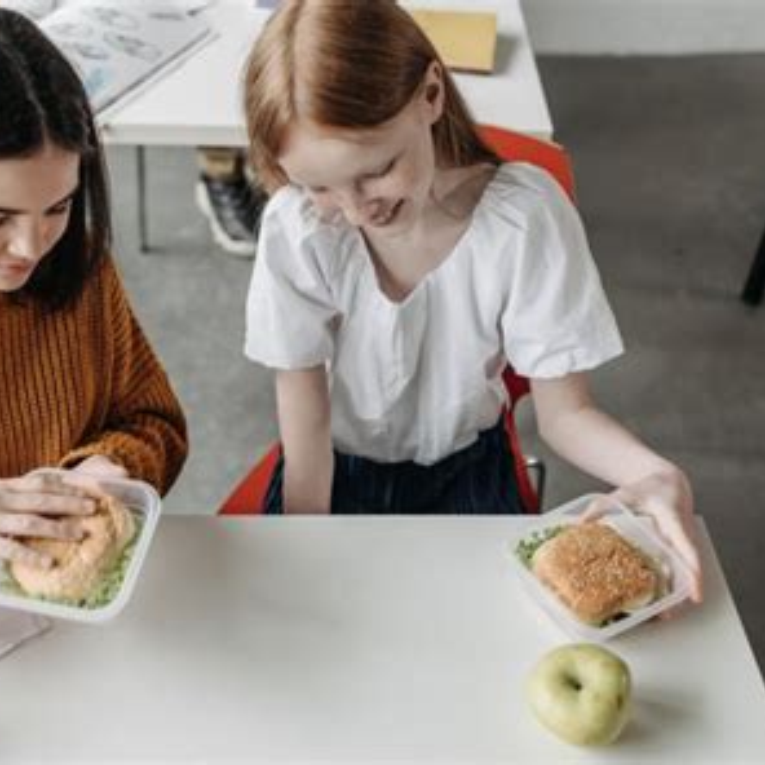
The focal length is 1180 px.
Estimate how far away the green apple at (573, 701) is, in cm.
102.2
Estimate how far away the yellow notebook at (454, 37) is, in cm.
198.2
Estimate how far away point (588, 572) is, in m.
1.102
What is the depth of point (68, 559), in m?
1.046
